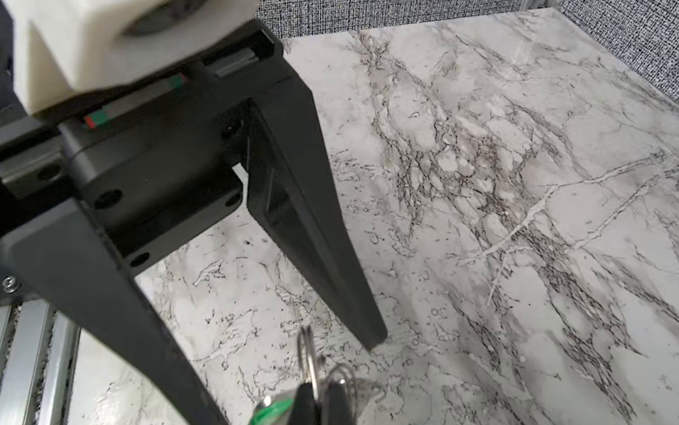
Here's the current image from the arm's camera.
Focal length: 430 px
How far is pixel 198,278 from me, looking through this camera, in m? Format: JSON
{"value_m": 0.379}
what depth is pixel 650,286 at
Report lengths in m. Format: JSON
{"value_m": 0.394}
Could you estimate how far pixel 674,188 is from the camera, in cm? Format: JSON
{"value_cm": 46.7}
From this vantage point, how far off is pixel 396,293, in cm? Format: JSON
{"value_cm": 37.9}
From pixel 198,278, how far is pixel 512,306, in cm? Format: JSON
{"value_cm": 26.9}
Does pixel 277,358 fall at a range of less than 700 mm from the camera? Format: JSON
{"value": true}
